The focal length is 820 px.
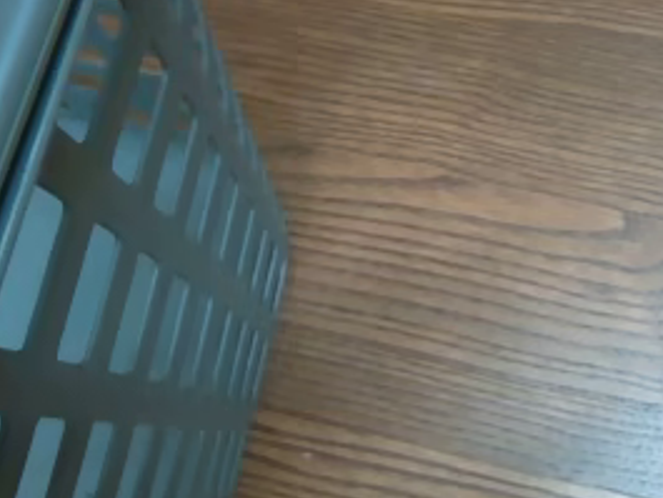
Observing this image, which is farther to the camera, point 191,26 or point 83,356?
point 191,26

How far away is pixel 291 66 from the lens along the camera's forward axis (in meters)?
0.40

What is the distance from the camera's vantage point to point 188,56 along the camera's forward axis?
0.19m

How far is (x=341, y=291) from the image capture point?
0.37 metres

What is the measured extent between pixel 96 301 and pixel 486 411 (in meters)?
0.21

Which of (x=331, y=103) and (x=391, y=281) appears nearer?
(x=391, y=281)

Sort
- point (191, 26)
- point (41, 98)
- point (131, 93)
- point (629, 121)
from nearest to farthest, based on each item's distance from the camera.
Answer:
point (41, 98), point (131, 93), point (191, 26), point (629, 121)

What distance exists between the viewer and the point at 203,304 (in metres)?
0.24

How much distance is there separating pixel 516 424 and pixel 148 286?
0.20 meters

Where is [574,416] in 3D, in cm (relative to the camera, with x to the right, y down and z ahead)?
(10.4, 7.2, 33.4)

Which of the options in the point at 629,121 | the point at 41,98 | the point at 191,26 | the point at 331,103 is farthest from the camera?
the point at 331,103

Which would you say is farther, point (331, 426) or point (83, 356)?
point (331, 426)

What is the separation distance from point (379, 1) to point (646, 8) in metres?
0.13

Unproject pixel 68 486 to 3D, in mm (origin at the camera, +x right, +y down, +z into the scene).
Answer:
(-51, 47, 166)

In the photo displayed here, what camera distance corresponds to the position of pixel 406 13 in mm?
398

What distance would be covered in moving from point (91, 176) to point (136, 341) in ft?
0.17

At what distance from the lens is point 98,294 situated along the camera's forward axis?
0.559 feet

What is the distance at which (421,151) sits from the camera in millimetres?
378

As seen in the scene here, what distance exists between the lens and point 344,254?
1.223 ft

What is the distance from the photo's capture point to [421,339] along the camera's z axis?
356 mm

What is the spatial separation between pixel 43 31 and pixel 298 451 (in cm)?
28.2

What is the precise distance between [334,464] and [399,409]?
0.120 ft

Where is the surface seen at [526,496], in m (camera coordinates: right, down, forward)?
(0.082, 0.105, 0.330)
